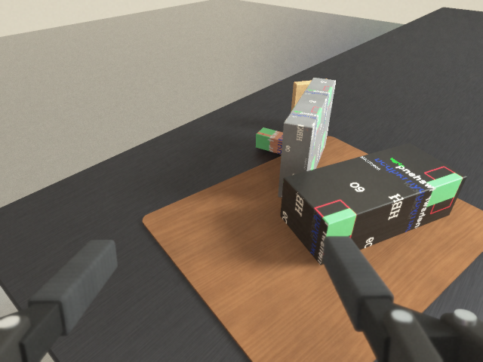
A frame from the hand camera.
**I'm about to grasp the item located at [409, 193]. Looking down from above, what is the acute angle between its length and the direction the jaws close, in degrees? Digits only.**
24

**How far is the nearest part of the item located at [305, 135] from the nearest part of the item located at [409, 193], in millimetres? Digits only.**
9

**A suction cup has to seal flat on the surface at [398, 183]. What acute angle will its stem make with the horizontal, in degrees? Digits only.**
90

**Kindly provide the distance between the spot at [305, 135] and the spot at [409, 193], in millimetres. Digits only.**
108

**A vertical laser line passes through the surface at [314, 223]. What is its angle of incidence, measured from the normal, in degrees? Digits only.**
90

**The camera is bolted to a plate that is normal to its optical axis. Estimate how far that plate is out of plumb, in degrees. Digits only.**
36

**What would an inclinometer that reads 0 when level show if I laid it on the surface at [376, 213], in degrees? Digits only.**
90

